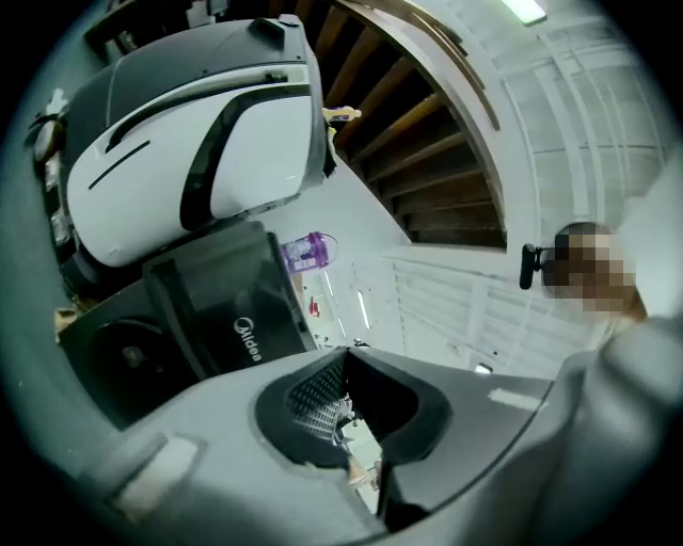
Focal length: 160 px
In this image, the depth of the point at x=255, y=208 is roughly 42.1 inches.
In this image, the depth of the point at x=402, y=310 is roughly 125.0 inches.
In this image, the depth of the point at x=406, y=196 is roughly 65.7 inches.
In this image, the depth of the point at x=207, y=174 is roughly 11.7 inches.
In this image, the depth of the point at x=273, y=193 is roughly 18.5 inches.
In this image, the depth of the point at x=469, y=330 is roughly 62.3 inches.
